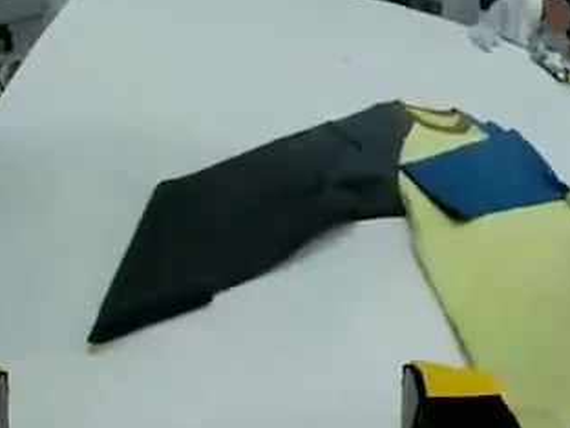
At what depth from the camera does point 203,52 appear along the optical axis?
0.499 metres

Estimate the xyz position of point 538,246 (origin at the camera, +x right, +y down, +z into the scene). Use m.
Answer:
(0.284, 0.037, 0.362)

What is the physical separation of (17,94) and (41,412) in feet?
1.177

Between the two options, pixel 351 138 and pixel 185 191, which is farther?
pixel 351 138

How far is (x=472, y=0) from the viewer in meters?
1.869

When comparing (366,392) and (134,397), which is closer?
(134,397)

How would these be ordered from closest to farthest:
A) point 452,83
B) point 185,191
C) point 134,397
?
point 134,397 → point 185,191 → point 452,83

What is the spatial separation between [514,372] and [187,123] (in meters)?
0.369

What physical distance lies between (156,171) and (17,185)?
0.395 ft

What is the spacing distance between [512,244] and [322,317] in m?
0.239

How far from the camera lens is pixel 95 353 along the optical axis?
191 mm

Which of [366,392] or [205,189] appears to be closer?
[366,392]

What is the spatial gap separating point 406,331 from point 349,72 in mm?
414

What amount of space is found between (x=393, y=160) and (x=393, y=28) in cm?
61.3

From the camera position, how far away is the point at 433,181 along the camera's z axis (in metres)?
0.380

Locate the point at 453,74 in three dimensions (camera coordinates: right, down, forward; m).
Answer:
(0.352, -0.271, 0.695)

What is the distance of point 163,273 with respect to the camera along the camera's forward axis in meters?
0.235

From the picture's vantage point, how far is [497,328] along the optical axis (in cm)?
27.2

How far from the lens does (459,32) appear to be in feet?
3.593

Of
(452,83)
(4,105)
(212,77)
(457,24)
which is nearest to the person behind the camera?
(4,105)

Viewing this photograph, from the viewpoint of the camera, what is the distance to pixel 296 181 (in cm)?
32.7

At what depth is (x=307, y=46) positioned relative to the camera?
59.7 centimetres

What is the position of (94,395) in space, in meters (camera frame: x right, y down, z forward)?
(-0.098, 0.100, 0.174)
